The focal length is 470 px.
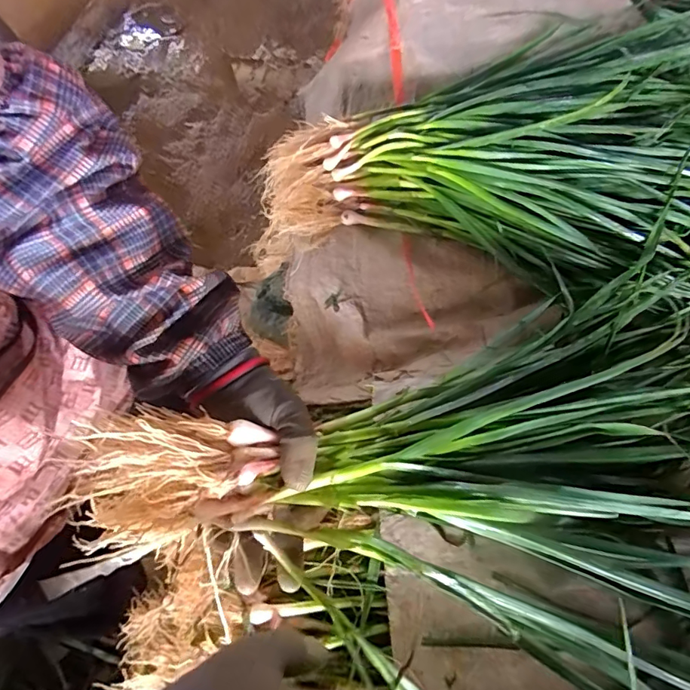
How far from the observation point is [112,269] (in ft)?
1.076

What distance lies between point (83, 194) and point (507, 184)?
16.99 inches

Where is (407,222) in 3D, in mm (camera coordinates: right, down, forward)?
(82, -160, 601)

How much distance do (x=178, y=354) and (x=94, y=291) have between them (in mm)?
66

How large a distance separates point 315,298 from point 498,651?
1.379ft

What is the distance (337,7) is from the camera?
1857 mm

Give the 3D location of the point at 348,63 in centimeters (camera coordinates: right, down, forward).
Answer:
(0.6, -43.5, 71.1)

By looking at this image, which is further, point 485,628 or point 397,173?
point 397,173

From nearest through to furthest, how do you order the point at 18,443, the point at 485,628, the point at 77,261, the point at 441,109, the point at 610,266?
the point at 77,261 → the point at 485,628 → the point at 18,443 → the point at 610,266 → the point at 441,109

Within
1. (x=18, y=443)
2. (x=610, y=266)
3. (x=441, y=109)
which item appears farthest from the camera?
(x=441, y=109)

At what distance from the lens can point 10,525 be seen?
0.529m

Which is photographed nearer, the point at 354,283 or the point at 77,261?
the point at 77,261

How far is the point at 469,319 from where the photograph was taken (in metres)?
0.554

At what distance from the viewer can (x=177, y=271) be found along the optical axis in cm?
34.0

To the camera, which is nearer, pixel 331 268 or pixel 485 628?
pixel 485 628

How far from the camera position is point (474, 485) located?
0.356 metres

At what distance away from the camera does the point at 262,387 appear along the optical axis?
0.354m

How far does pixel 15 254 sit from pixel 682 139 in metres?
0.688

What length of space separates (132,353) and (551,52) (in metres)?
0.622

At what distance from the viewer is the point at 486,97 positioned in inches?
22.37

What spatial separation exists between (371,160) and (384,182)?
0.110 feet

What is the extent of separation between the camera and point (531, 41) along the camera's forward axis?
603 mm

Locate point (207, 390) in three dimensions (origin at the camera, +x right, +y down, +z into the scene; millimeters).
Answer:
(-98, 32, 355)
